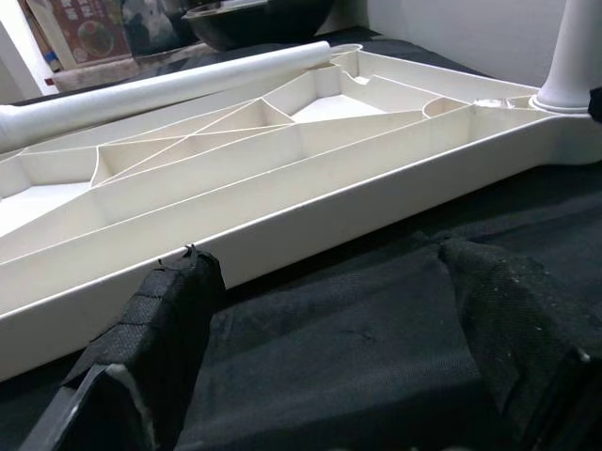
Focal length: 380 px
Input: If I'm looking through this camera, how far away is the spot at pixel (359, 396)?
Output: Roughly 145 millimetres from the viewpoint.
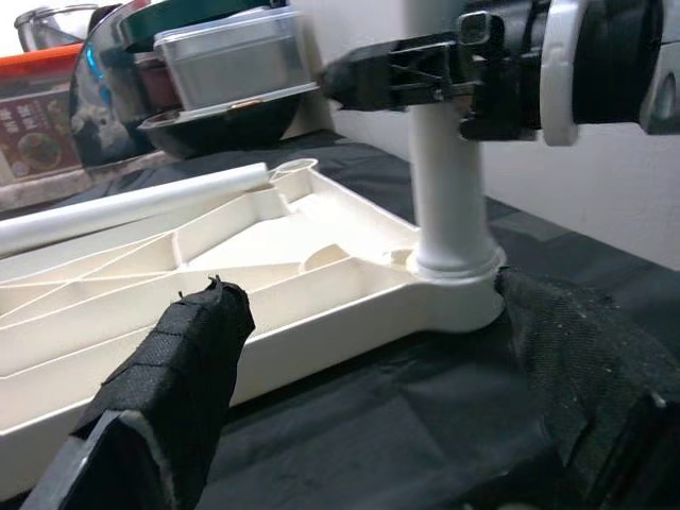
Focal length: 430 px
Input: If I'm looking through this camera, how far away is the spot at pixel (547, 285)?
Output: Roughly 86 millimetres from the viewpoint.
